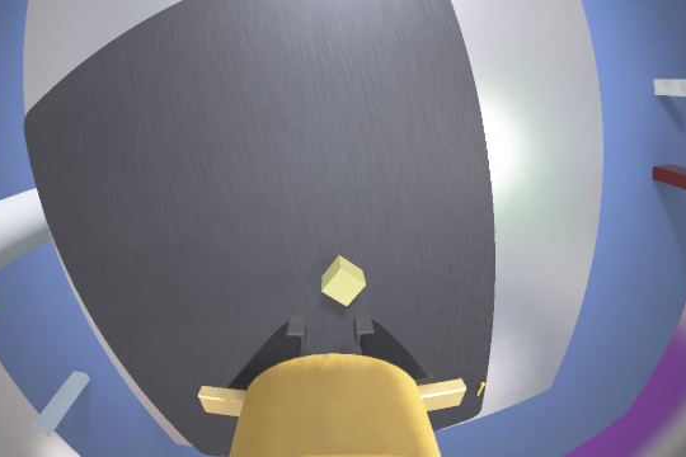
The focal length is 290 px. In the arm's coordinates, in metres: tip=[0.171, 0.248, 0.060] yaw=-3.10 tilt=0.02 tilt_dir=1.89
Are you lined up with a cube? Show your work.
Cube: pixel (342, 281)
Going straight down, the gripper lands at: (328, 283)
Error right in the image ≈ 0.008 m
Error up in the image ≈ 0.002 m
Image right, in the arm's axes = (cos(yaw), sin(yaw)) = (cos(-3.10), sin(-3.10)) = (-0.999, -0.042)
Image up, in the arm's axes = (-sin(yaw), cos(yaw)) = (0.042, -0.999)
Move = error right × image right + error up × image up = 0.008 × (-0.999, -0.042) + 0.002 × (0.042, -0.999) = (-0.008, -0.002) m
Goal = tip + move = (0.171, 0.248) + (-0.008, -0.002) = (0.163, 0.246) m
Length of the move = √((-0.008)² + (-0.002)²) = 0.008 m
Lined up (within 0.02 m)? 0.008 < 0.02, so yes
